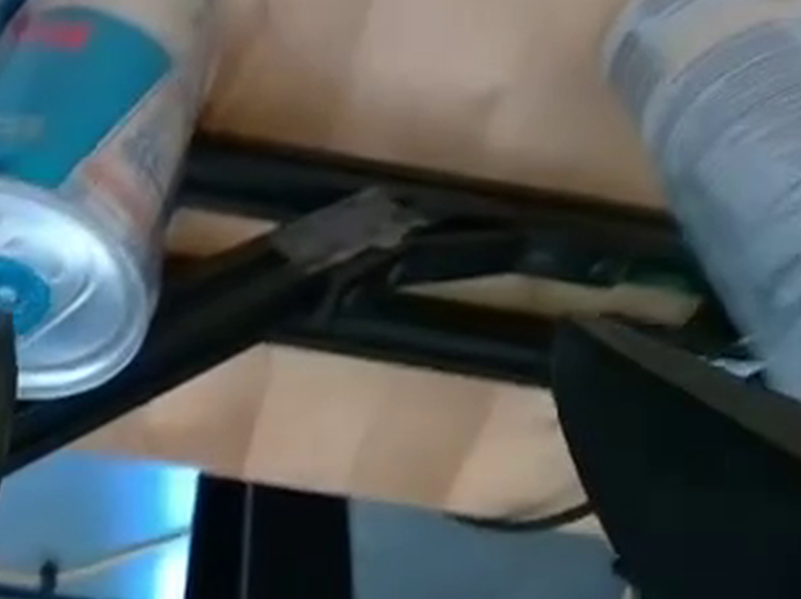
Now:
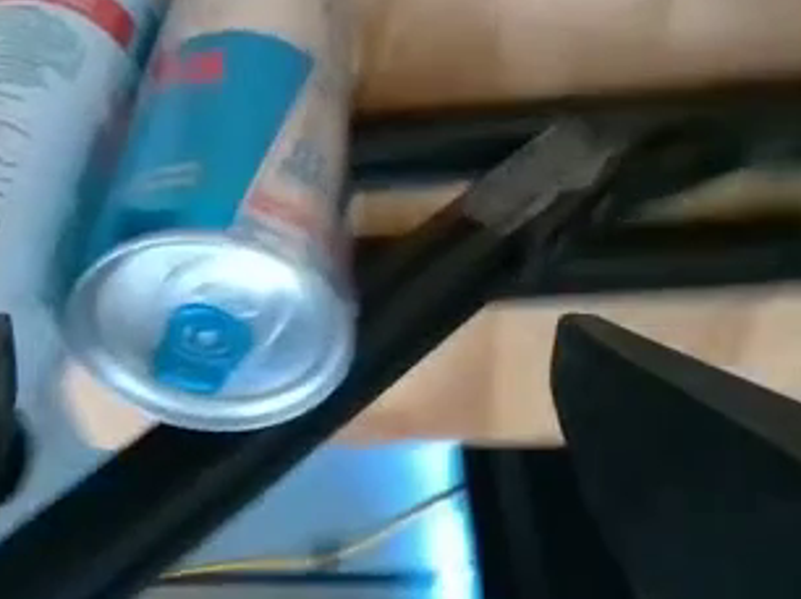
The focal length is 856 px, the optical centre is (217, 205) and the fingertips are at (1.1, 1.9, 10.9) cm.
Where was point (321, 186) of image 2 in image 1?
[154, 178]
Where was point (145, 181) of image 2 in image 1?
out of view
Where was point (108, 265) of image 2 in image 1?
out of view
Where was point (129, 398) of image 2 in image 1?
out of view
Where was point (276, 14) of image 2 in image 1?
[148, 10]
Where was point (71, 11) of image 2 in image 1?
out of view
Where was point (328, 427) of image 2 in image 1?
[93, 422]
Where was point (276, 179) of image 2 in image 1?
[114, 155]
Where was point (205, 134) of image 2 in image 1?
[53, 97]
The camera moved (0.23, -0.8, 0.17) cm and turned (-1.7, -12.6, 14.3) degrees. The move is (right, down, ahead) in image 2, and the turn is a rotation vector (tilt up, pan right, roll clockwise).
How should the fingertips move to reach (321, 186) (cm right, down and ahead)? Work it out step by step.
Match in image 1: (154, 178)
Lens distortion: small
Without the rotation = (154, 178) rotated by (1.7, 12.6, -14.3) degrees = (333, 145)
Shift in y = 145 − 186 = -41 px
Pixels from centre = 145 − 205 = -60 px
Depth = (focal length × move down − pixels from centre × move ahead) / shift = (856 × (-0.8) − (-60) × 0.17) / (-41) = (-684.8 − (-10.2)) / (-41) = -674.6 / (-41) = 16.5 cm
Right of the camera = (x − centre x) × depth / focal length = (321 − 217) × 16.5 / 856 = 2.0 cm
Down from the camera = (y − centre y) × depth / focal length = (186 − 205) × 16.5 / 856 = -0.4 cm
Offset = (right, down, depth) − fingertips = (2.0, -0.4, 16.5) − (1.1, 1.9, 10.9) = (0.9, -2.3, 5.6) cm
Is that point where the fingertips would close? no
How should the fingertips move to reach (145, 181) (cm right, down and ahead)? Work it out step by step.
Match in image 1: out of view, so can't triangulate
Depth ≈ 16.1 cm
Right of the camera = (x − centre x) × depth / focal length = (145 − 217) × 16.1 / 856 = -1.4 cm
Down from the camera = (y − centre y) × depth / focal length = (181 − 205) × 16.1 / 856 = -0.5 cm
Offset = (right, down, depth) − fingertips = (-1.4, -0.5, 16.1) − (1.1, 1.9, 10.9) = (-2.5, -2.4, 5.2) cm
Is that point where the fingertips would close? no
